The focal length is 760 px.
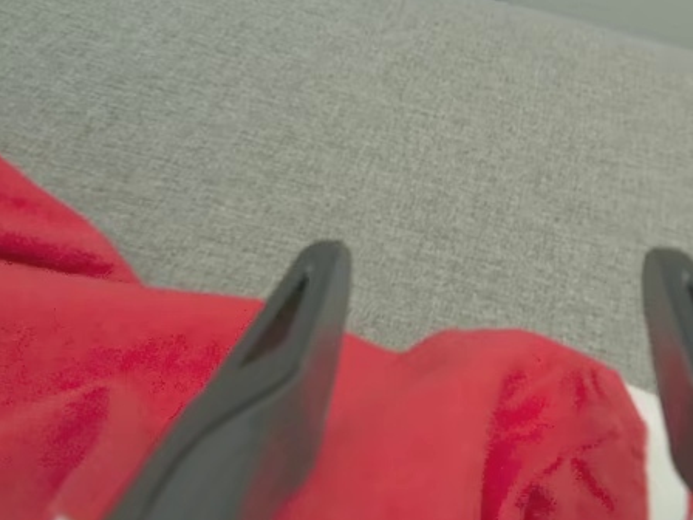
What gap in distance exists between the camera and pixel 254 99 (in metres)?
0.238

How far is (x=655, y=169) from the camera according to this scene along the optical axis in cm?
22.4

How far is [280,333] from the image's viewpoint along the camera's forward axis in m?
0.093

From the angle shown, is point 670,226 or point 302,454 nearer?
point 302,454

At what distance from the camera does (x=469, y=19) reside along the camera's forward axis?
28.4cm

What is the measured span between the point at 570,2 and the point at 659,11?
6.8 cm

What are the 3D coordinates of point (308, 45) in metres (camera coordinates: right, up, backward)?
(-0.012, 0.073, -0.260)

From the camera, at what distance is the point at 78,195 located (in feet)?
0.689

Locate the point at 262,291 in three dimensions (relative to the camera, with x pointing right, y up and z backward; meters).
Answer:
(-0.020, -0.007, -0.192)

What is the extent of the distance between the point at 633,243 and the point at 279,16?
5.82 inches

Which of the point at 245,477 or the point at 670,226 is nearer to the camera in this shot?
the point at 245,477

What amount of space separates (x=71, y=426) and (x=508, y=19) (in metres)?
0.224

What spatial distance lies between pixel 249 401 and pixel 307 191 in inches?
5.31

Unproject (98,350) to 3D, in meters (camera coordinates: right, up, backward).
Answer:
(-0.043, -0.016, -0.147)

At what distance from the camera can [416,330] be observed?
186 millimetres

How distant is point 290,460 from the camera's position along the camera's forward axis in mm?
87

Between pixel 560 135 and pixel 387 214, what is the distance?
0.222 ft

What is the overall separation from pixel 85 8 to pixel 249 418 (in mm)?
222

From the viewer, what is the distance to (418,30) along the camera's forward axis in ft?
0.901

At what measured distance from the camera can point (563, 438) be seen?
0.407ft
